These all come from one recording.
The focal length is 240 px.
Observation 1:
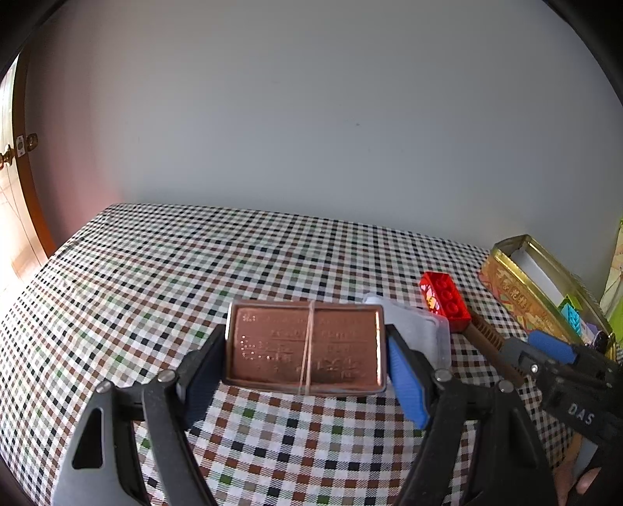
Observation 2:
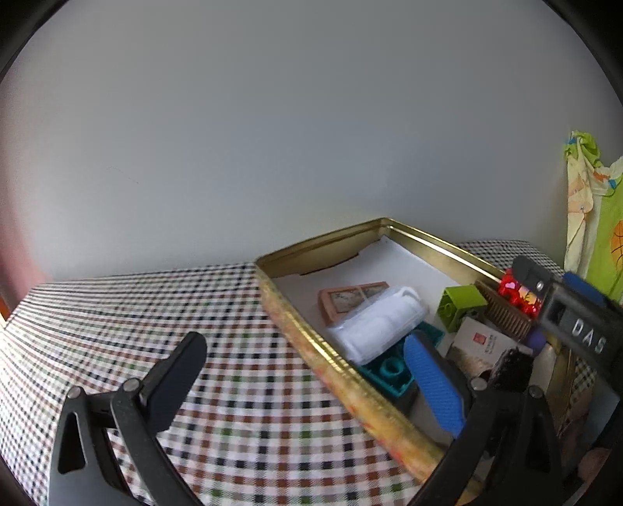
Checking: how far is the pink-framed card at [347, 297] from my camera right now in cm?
21.9 cm

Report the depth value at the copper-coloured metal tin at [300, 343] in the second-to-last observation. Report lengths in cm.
9.1 cm

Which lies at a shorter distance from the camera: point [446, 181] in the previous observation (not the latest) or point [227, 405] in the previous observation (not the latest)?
point [227, 405] in the previous observation (not the latest)

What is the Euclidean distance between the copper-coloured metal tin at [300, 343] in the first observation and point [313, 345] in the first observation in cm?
0.5 cm

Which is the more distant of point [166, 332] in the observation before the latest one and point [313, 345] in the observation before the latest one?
point [166, 332] in the observation before the latest one

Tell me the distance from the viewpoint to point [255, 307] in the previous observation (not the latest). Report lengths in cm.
10.1 cm

